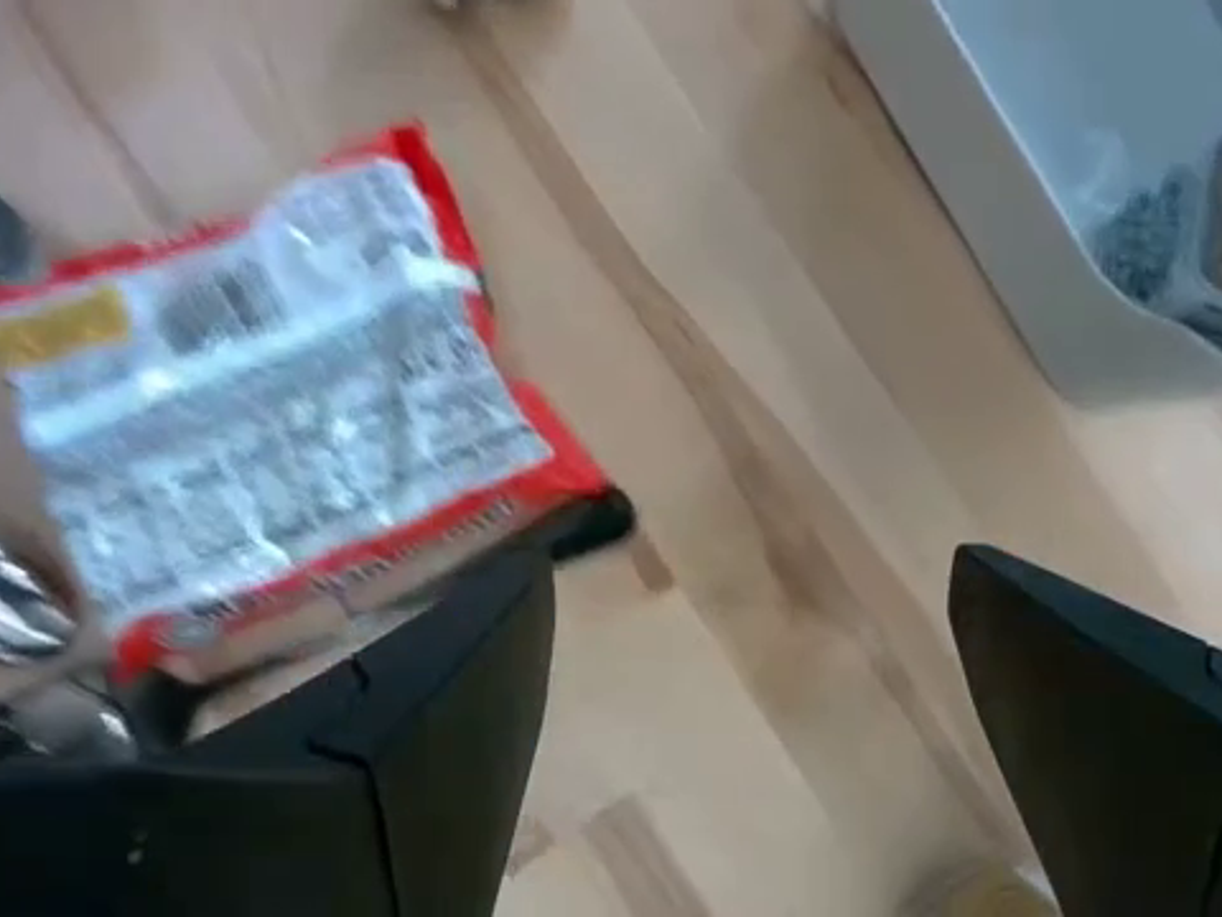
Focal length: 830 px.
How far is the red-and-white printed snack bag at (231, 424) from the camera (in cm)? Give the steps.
Physical size ≈ 12.3 cm
Endpoints: (46, 503), (490, 316)
Size in pixels = √((490 - 46)² + (503 - 316)²) = 482 px
Distance = focal length · physical size / size in pixels = 830 · 12.3 / 482 = 21.2 cm
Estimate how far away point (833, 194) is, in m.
0.274
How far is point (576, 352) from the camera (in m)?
0.260
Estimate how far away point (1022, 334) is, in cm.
27.1
